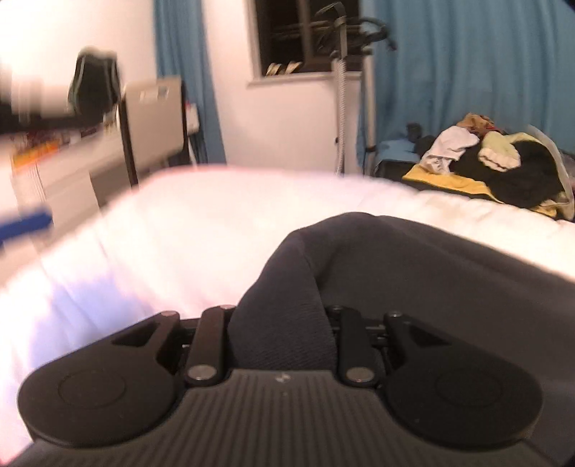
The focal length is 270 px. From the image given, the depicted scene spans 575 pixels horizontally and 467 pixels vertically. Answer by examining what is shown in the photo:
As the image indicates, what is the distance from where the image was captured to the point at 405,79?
3.381 feet

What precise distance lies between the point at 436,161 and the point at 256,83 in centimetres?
110.0

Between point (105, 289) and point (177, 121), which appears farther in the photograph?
point (177, 121)

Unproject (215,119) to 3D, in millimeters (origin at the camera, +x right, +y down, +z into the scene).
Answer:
(-438, -736, 1583)

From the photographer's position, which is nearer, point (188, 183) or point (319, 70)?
point (188, 183)

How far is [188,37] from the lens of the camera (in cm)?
126.9

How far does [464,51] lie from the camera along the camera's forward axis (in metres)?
0.818

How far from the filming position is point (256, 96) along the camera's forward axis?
1.442 meters

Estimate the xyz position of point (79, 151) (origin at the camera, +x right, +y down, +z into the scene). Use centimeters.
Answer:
(-86.3, -34.8, 85.2)

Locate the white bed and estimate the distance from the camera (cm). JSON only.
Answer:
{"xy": [215, 223], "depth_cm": 36.2}

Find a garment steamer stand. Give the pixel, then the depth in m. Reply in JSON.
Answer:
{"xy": [341, 72], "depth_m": 0.905}

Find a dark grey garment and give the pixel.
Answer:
(413,266)

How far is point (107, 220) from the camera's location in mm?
402

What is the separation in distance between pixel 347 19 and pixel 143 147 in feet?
3.143

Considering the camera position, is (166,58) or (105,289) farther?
(166,58)

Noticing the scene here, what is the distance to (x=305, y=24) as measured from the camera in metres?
1.182

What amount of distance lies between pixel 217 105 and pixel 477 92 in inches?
59.76

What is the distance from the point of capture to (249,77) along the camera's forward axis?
1.399m

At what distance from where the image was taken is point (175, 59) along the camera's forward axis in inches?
53.56

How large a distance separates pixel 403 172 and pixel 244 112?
1.061 metres
